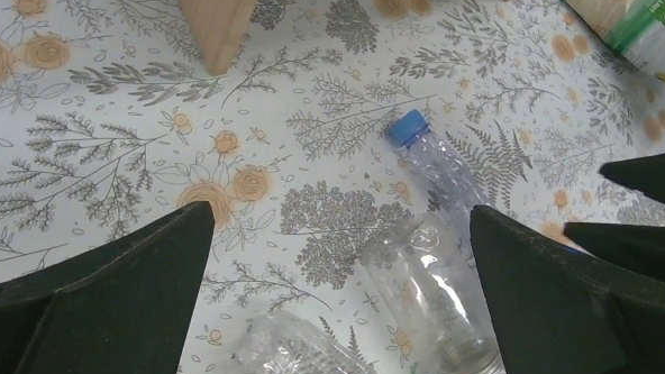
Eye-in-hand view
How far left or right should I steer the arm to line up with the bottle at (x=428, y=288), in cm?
right 7.5
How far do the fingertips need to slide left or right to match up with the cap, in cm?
right 6.4
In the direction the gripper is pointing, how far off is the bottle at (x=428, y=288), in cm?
7.9
